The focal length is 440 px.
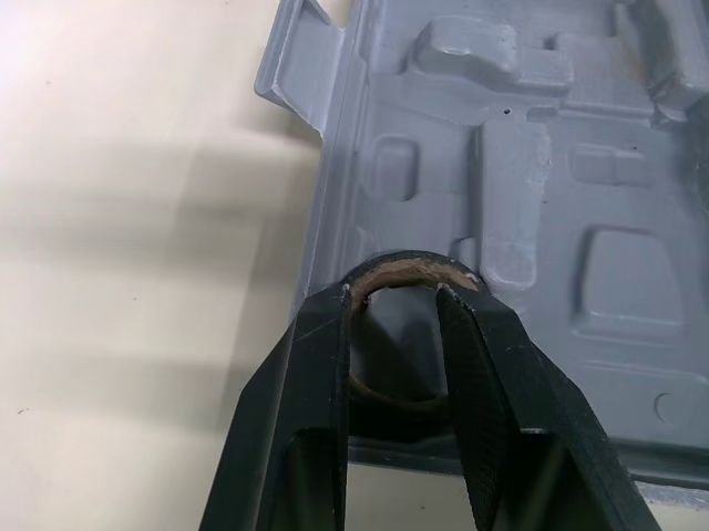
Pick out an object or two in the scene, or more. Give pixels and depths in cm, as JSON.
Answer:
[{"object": "brown cardboard core", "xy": [409, 268], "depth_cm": 10.8}]

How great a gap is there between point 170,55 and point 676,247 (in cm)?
17.0

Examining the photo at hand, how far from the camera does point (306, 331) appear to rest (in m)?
0.074

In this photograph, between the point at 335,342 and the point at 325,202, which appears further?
the point at 325,202

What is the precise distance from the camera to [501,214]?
115 millimetres

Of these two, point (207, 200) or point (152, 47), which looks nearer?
point (207, 200)

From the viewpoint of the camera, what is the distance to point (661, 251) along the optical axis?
11.6 centimetres

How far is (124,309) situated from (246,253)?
0.035 m

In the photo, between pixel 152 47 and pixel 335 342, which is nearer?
pixel 335 342

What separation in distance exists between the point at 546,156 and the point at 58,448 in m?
0.145

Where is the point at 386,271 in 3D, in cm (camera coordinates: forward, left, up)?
(10.8, -0.7, -0.2)

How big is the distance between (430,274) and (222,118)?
0.280 feet

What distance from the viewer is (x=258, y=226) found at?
12.5cm

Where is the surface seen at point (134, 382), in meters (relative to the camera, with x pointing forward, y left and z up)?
(0.108, 0.055, -0.030)

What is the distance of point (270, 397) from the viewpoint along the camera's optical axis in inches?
2.51

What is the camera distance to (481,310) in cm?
7.8

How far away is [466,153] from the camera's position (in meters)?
0.128

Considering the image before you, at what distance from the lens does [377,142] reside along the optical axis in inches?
5.03
